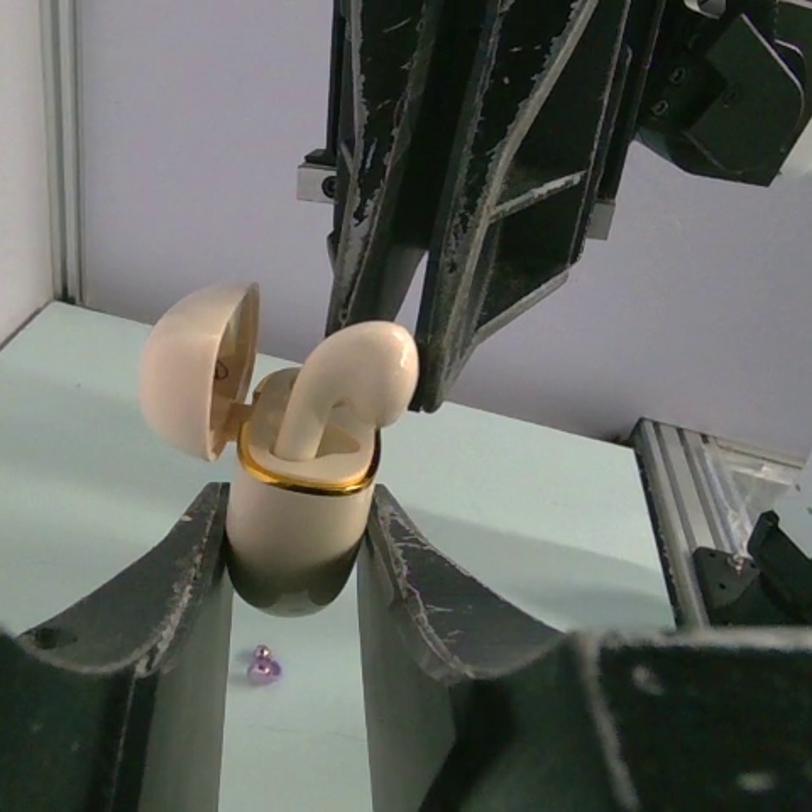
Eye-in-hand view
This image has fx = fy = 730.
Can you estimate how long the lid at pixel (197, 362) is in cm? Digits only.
2.7
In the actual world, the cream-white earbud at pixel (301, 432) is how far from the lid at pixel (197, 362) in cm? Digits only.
1.9
